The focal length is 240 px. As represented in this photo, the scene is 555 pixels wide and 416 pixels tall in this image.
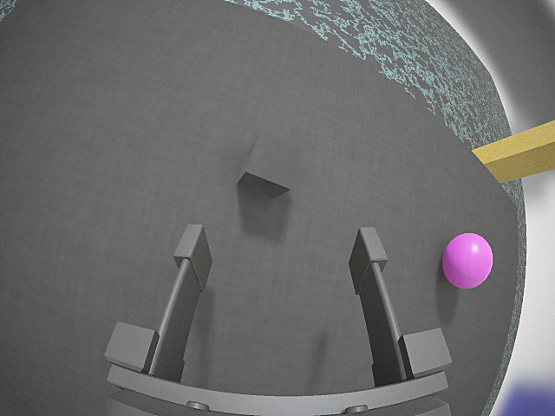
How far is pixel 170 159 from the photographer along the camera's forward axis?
11.8cm

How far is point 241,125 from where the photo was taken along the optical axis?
13.6 centimetres

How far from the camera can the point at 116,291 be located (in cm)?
9.7

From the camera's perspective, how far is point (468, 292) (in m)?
0.209

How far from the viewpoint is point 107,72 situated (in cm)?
10.8

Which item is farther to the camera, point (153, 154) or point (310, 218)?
point (310, 218)

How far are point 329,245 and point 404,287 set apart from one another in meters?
0.084

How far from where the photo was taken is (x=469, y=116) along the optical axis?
167.3cm

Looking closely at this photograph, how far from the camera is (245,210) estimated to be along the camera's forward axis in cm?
12.9

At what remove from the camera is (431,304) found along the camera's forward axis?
17.7 cm

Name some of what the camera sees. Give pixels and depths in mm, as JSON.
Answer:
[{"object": "ball", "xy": [467, 261], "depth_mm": 150}]

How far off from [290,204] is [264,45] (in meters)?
0.126

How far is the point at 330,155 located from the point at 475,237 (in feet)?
0.504

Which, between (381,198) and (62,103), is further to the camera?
(381,198)

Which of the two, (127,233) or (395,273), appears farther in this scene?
(395,273)

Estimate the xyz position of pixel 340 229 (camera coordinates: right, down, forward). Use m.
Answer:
(0.041, 0.014, 0.149)

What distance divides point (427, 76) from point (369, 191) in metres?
1.995

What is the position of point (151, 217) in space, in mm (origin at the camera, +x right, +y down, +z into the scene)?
(-65, 5, 110)
